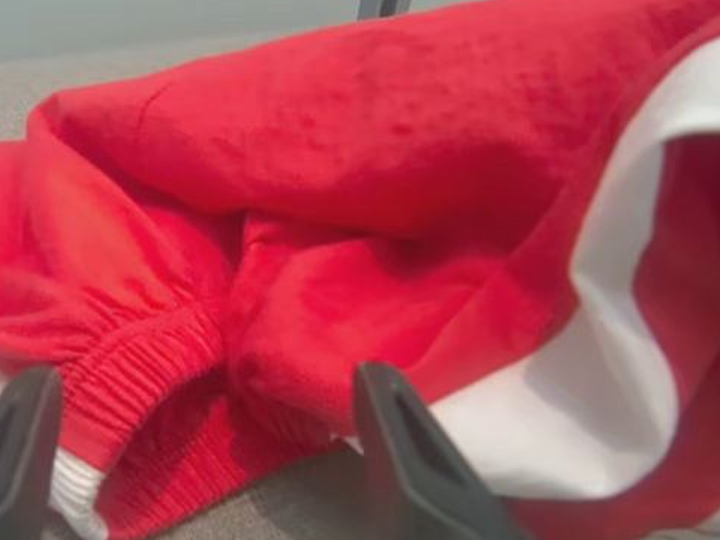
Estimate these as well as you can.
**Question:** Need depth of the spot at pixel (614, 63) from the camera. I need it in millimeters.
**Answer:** About 152mm.

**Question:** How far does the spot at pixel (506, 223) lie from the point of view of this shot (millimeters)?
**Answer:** About 170mm.

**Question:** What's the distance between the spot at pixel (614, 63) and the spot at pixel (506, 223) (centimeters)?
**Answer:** About 4cm.

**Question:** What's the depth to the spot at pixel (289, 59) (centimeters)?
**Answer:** About 19cm.

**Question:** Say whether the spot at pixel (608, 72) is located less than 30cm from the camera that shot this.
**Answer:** Yes.

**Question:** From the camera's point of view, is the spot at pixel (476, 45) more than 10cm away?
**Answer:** Yes.

